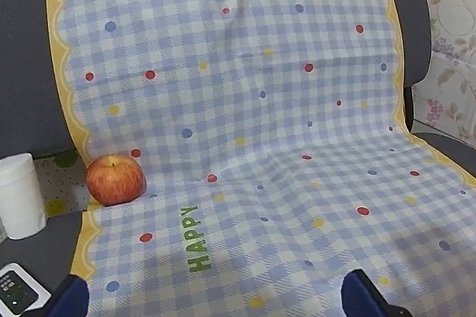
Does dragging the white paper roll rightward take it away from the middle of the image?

No

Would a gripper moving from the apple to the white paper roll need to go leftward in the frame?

Yes

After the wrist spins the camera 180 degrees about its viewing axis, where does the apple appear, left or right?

Right

